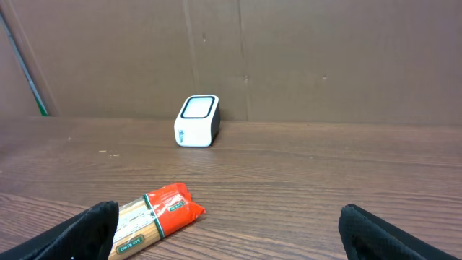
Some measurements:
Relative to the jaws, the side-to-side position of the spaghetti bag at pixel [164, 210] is 90 mm to the left.
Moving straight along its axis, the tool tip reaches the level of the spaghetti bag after 172 mm.
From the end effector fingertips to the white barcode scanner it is 439 mm.
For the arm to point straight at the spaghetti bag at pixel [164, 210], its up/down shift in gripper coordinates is 163 mm down.
